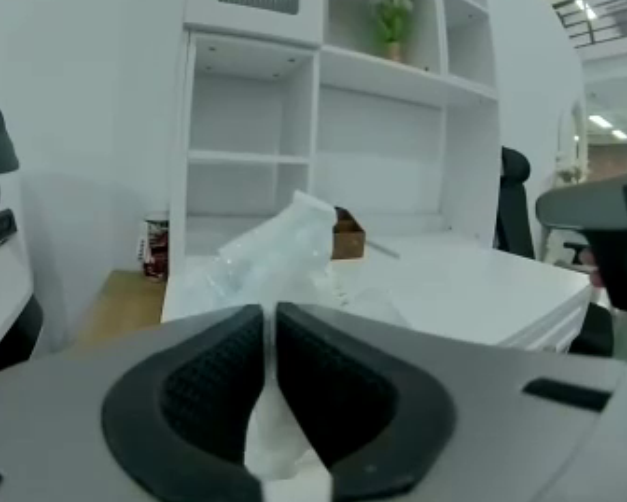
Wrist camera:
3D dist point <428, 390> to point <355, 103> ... 35.7 in.
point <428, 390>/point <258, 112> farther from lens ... Point <258, 112>.
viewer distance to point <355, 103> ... 32.1 in.
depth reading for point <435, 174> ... 40.8 in.
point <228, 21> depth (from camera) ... 15.5 in.
